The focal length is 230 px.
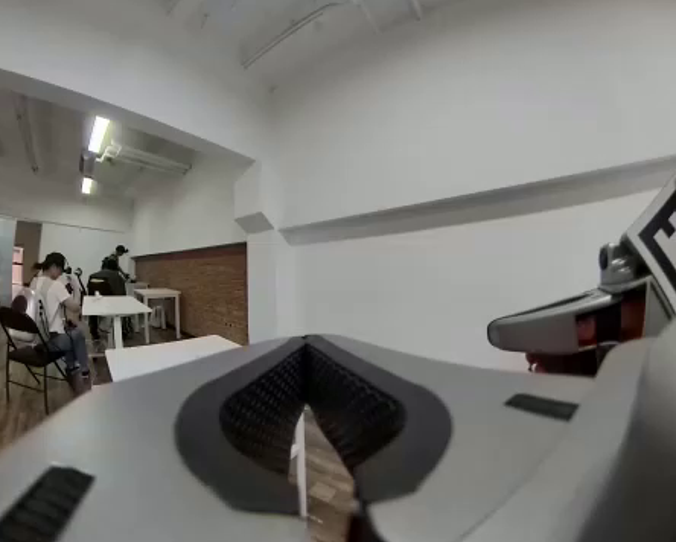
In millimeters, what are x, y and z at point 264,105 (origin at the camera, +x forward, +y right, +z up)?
(1658, -621, 1490)

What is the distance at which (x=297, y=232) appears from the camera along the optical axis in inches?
70.31

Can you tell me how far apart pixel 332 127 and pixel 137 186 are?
3744 mm

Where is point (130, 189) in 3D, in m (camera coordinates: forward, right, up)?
(2.817, -3.613, 1.321)

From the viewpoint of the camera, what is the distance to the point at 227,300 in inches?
87.36

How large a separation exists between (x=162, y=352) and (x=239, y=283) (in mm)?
1398

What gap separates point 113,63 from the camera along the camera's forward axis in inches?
21.90

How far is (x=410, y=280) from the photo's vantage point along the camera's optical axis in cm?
144.8

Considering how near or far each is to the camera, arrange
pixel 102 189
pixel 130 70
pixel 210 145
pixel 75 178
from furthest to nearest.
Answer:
1. pixel 102 189
2. pixel 75 178
3. pixel 210 145
4. pixel 130 70

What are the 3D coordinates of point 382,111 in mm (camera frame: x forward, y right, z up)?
(1302, 338, 1022)

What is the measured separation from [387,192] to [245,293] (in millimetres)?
1570

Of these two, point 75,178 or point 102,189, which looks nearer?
point 75,178

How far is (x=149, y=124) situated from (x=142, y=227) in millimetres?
2899

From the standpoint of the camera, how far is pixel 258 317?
5.944 ft

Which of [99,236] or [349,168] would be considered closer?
[349,168]

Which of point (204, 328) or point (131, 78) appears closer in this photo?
point (131, 78)

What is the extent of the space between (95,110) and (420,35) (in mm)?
2198

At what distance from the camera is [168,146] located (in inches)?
84.39

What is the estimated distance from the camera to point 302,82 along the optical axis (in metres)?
1.537

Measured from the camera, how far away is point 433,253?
54.31 inches

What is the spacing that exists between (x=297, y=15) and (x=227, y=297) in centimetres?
262.7

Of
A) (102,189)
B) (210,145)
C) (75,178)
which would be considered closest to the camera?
(210,145)

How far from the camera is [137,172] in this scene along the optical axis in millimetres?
2466
